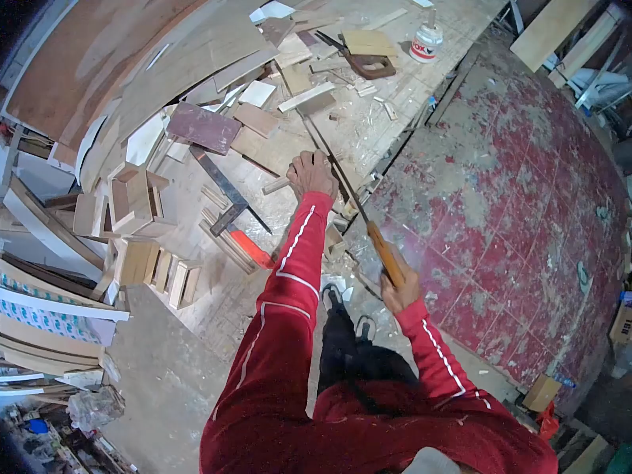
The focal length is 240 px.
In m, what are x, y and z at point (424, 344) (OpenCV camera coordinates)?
(0.189, 0.189, 0.367)

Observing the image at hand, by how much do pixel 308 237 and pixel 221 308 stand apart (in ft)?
1.03

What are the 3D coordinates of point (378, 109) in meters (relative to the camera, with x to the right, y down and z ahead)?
(0.156, -0.332, 0.551)

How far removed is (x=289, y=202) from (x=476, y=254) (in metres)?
1.05

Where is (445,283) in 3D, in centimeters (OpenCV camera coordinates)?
(64.6, 23.0, 107.6)

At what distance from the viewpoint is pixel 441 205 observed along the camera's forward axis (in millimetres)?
1104

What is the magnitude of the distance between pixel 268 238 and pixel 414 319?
365 millimetres

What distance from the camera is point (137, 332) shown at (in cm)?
131.4

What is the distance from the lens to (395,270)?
1.352 ft

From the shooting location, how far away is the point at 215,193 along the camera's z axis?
0.57m

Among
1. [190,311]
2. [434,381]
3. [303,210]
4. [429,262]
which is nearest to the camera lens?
[434,381]

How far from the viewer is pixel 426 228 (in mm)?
1106

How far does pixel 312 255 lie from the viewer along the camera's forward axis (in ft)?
1.37

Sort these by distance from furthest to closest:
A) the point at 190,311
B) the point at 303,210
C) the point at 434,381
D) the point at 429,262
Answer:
1. the point at 429,262
2. the point at 190,311
3. the point at 303,210
4. the point at 434,381

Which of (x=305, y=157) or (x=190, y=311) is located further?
(x=190, y=311)

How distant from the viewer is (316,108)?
55.3cm

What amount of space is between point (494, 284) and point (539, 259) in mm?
432

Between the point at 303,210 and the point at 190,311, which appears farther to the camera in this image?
the point at 190,311

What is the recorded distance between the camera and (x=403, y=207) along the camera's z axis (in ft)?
3.70

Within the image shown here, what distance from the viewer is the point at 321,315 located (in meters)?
1.22

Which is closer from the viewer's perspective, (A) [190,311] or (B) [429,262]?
(A) [190,311]

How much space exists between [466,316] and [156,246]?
1372mm

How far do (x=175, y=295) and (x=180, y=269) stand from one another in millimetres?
66
